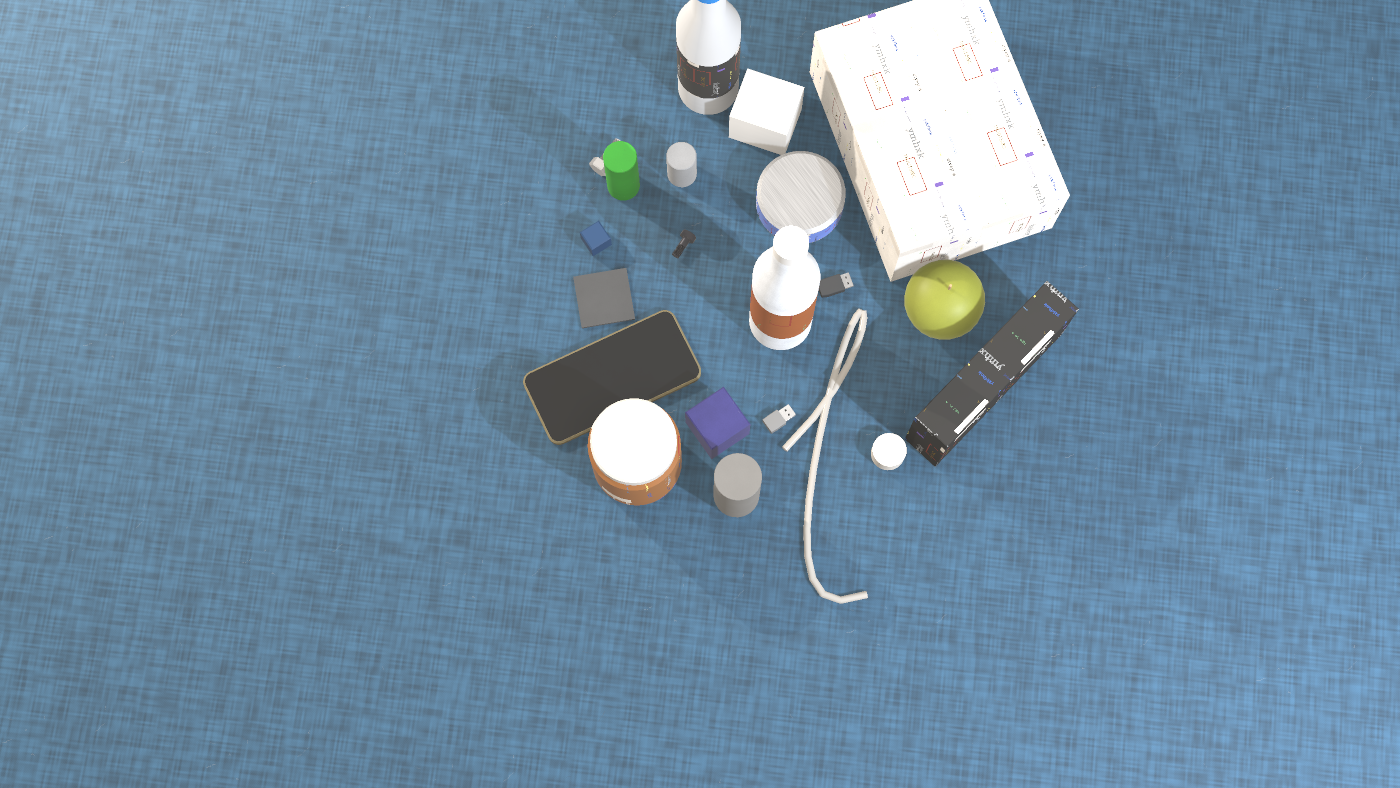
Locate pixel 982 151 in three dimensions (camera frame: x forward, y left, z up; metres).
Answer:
(1.711, -0.261, 0.224)

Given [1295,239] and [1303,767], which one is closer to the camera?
[1303,767]

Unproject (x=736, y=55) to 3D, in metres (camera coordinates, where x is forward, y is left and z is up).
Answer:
(1.722, -0.034, 0.315)

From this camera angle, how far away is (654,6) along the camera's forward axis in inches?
72.80

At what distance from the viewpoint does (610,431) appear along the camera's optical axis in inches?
64.69

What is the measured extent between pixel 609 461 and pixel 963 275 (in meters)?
0.373

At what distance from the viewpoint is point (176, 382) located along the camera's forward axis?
175.7 centimetres

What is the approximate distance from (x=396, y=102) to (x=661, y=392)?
0.397m

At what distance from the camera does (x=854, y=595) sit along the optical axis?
5.576 feet

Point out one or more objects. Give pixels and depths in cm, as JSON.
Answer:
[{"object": "jar", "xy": [635, 451], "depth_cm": 163.9}, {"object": "cylinder", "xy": [737, 484], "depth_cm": 164.4}]

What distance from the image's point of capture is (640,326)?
1760 millimetres

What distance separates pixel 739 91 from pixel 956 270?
271 millimetres

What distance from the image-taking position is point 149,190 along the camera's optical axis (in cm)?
180.4

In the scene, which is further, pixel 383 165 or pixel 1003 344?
pixel 383 165

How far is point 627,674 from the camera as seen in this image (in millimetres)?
1690

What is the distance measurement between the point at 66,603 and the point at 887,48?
36.22 inches

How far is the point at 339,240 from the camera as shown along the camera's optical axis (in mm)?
1791
